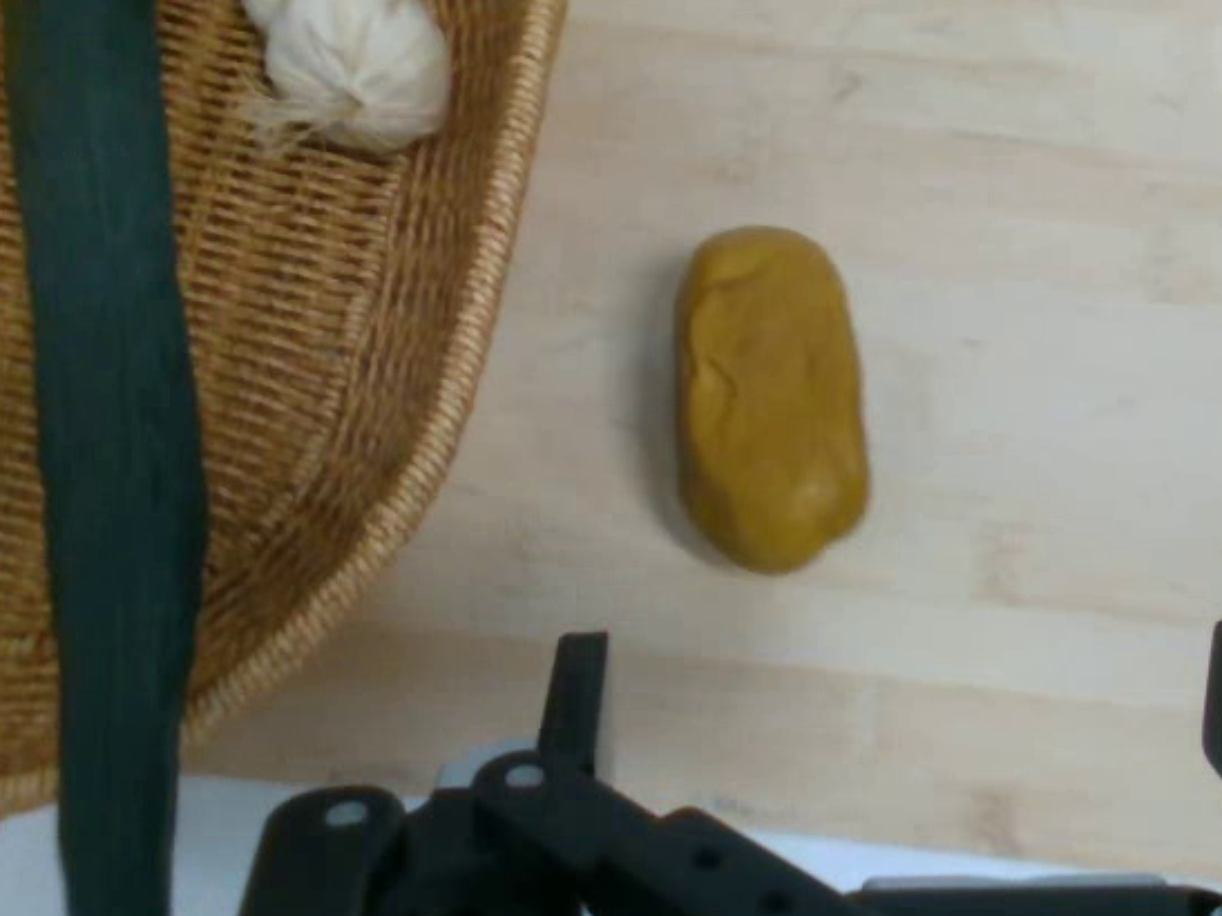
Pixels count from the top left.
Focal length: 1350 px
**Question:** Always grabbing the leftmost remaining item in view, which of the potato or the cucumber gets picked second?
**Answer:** the potato

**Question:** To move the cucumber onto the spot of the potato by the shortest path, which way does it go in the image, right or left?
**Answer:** right

